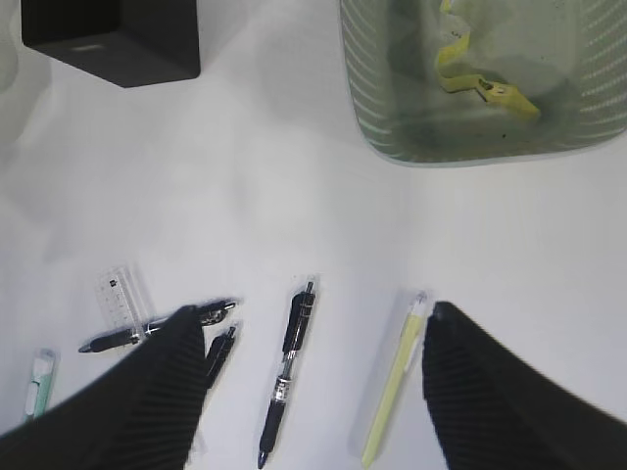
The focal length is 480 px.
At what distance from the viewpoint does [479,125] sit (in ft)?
1.098

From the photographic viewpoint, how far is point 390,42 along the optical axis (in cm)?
35.1

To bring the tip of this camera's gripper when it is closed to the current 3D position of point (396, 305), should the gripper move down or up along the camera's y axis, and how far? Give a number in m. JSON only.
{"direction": "down", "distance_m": 0.040}

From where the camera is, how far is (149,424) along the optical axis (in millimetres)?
83

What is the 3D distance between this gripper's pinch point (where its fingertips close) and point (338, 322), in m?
0.246

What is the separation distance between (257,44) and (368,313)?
22.5cm

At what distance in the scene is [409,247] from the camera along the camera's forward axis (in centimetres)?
34.7

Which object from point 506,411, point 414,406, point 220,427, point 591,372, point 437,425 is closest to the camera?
point 506,411

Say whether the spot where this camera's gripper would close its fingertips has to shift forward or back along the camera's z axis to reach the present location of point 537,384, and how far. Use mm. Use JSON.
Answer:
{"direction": "back", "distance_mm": 40}

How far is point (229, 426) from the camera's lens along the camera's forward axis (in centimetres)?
38.3

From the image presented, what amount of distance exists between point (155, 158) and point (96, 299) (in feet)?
0.434

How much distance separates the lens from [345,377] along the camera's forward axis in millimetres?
359

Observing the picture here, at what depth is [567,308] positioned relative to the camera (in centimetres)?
31.9

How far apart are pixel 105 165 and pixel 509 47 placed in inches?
13.06

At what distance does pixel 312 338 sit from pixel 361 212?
0.337 feet

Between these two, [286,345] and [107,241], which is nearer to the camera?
[286,345]

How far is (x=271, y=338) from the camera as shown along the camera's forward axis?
374mm

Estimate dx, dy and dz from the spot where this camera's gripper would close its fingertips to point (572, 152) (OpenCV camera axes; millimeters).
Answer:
(133, -58, 127)

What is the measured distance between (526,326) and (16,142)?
1.481 feet

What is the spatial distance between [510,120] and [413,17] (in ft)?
0.333

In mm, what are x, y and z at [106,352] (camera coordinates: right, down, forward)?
(-178, 117, 413)

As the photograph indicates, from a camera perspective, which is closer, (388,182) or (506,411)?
(506,411)

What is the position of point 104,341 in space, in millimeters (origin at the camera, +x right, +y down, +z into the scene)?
(-177, 105, 406)

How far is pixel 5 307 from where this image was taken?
1.449 feet

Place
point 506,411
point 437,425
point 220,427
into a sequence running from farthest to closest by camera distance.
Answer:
point 220,427 → point 437,425 → point 506,411

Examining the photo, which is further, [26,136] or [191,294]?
[26,136]

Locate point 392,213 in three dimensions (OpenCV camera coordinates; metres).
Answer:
(0.056, -0.002, 0.350)
